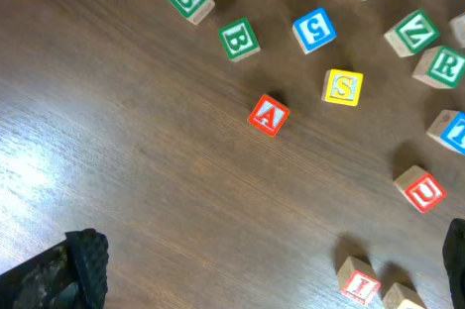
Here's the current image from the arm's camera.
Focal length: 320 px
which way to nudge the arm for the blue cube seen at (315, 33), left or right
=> Should be right.
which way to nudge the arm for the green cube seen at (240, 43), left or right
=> Should be left.
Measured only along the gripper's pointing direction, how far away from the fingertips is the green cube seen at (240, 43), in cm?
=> About 23.2 cm, forward only.
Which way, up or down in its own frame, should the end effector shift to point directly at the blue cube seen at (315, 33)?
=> It's up.
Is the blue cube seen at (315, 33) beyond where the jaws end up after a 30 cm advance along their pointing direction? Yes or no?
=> No.
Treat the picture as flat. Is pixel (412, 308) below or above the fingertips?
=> In the picture, pixel (412, 308) is below the fingertips.
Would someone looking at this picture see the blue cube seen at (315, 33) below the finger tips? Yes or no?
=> No.
